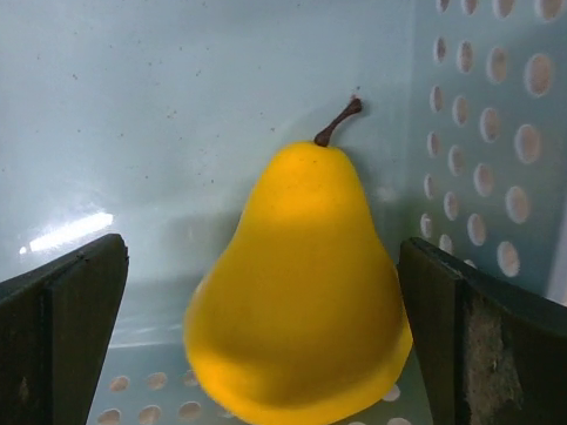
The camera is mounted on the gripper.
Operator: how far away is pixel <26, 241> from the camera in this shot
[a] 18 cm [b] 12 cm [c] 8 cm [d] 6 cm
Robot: [a] 18 cm
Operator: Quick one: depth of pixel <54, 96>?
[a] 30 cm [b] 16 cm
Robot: [b] 16 cm
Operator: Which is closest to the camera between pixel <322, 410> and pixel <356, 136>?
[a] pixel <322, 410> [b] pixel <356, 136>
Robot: [a] pixel <322, 410>
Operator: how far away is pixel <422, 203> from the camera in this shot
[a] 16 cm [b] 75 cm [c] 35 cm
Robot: [a] 16 cm
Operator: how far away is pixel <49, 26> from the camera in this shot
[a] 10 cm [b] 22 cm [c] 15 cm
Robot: [c] 15 cm
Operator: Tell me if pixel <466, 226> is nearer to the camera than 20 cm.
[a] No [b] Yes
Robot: [b] Yes
